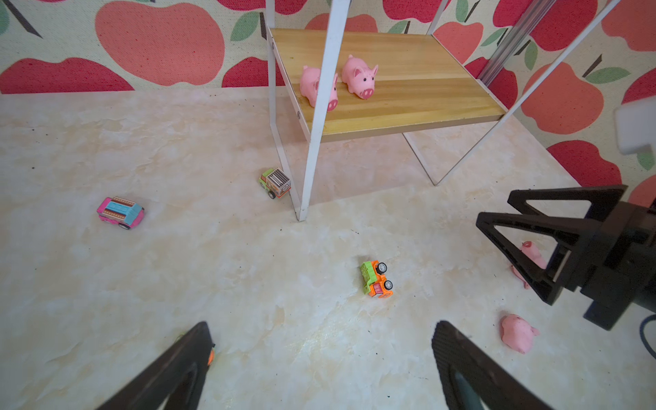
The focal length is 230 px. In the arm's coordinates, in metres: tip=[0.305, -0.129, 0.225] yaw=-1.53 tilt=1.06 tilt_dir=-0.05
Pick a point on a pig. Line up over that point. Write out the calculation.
Pig: pixel (358, 76)
Spot straight below the gripper: (291, 352)
Gap right in the picture ≈ 0.049 m
Gap up in the picture ≈ 0.238 m
Picture right, in the arm's axes = (cos(yaw), sin(yaw)) = (cos(-1.53), sin(-1.53)) = (0.041, -0.999)
Picture up, in the arm's axes = (-sin(yaw), cos(yaw)) = (0.999, 0.041)
Move = gap right · picture right + gap up · picture up = 0.049 · (0.041, -0.999) + 0.238 · (0.999, 0.041) = (0.240, -0.039) m
Target = tip + move = (0.305, -0.129) + (0.240, -0.039) = (0.545, -0.168) m
Distance to move = √(0.240² + (-0.039)²) = 0.243 m
Lined up before the move (within 0.02 m)? 0.243 ≥ 0.02, so no
